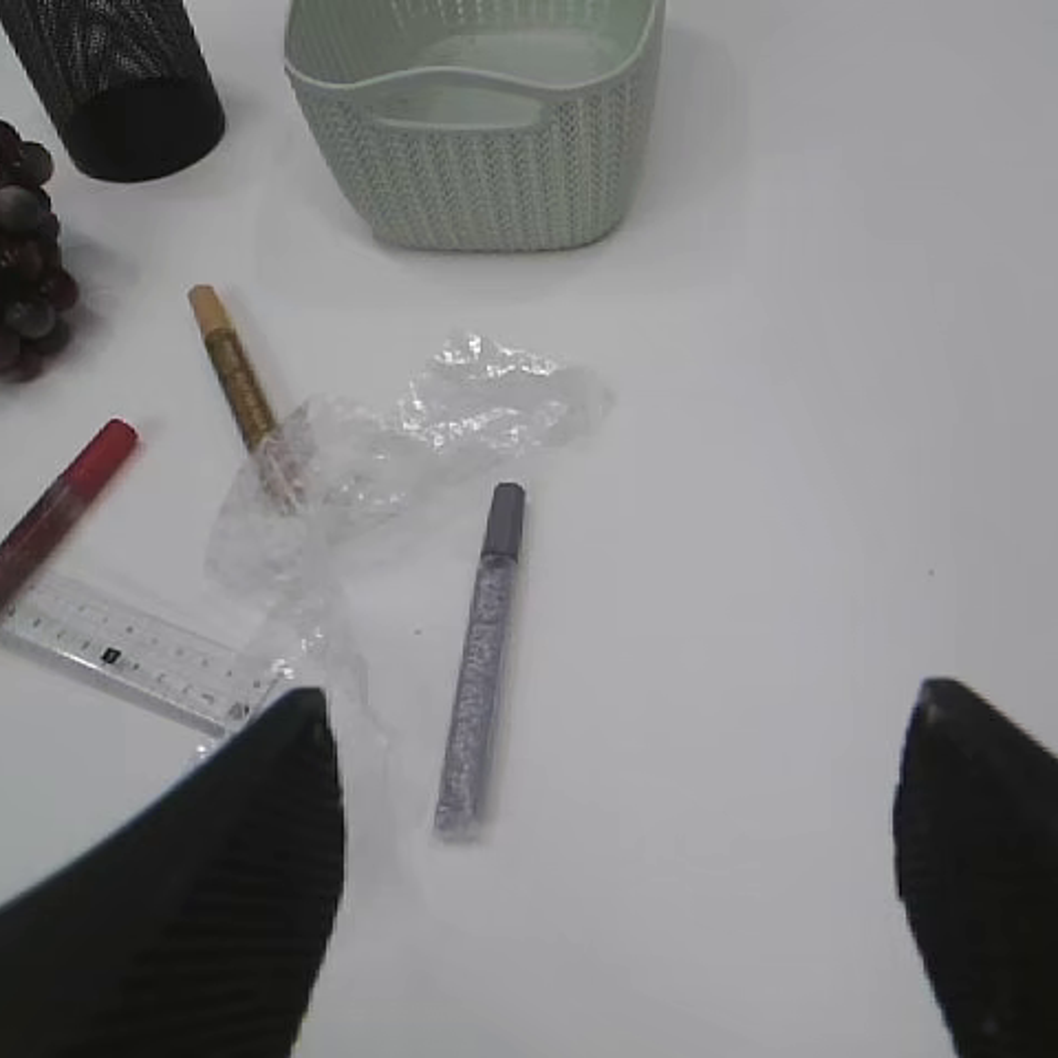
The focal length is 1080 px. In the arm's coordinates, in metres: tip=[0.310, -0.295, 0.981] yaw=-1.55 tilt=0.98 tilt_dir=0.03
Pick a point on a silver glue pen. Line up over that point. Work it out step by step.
Silver glue pen: pixel (481, 649)
Spot straight below the gripper: (621, 985)
Error right in the picture ≈ -0.044 m
Error up in the picture ≈ 0.102 m
Picture right, in the arm's axes = (cos(yaw), sin(yaw)) = (cos(-1.55), sin(-1.55)) = (0.021, -1.000)
Picture up, in the arm's axes = (-sin(yaw), cos(yaw)) = (1.000, 0.021)
Move = error right × picture right + error up × picture up = -0.044 × (0.021, -1.000) + 0.102 × (1.000, 0.021) = (0.101, 0.046) m
New position = tip + move = (0.310, -0.295) + (0.101, 0.046) = (0.411, -0.249) m
Distance to move = √(0.101² + 0.046²) = 0.111 m
Lined up before the move (within 0.02 m)? 0.111 ≥ 0.02, so no
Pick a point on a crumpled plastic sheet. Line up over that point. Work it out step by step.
Crumpled plastic sheet: pixel (391, 450)
Spot straight below the gripper: (621, 985)
Error right in the picture ≈ -0.087 m
Error up in the picture ≈ 0.197 m
Picture right, in the arm's axes = (cos(yaw), sin(yaw)) = (cos(-1.55), sin(-1.55)) = (0.021, -1.000)
Picture up, in the arm's axes = (-sin(yaw), cos(yaw)) = (1.000, 0.021)
Move = error right × picture right + error up × picture up = -0.087 × (0.021, -1.000) + 0.197 × (1.000, 0.021) = (0.195, 0.091) m
New position = tip + move = (0.310, -0.295) + (0.195, 0.091) = (0.505, -0.204) m
Distance to move = √(0.195² + 0.091²) = 0.215 m
Lined up before the move (within 0.02 m)? 0.215 ≥ 0.02, so no
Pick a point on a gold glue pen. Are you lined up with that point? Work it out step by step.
Gold glue pen: pixel (234, 364)
Spot straight below the gripper: (621, 985)
Error right in the picture ≈ -0.151 m
Error up in the picture ≈ 0.235 m
Picture right, in the arm's axes = (cos(yaw), sin(yaw)) = (cos(-1.55), sin(-1.55)) = (0.021, -1.000)
Picture up, in the arm's axes = (-sin(yaw), cos(yaw)) = (1.000, 0.021)
Move = error right × picture right + error up × picture up = -0.151 × (0.021, -1.000) + 0.235 × (1.000, 0.021) = (0.232, 0.156) m
New position = tip + move = (0.310, -0.295) + (0.232, 0.156) = (0.542, -0.139) m
Distance to move = √(0.232² + 0.156²) = 0.280 m
Lined up (within 0.02 m)? 0.280 ≥ 0.02, so no
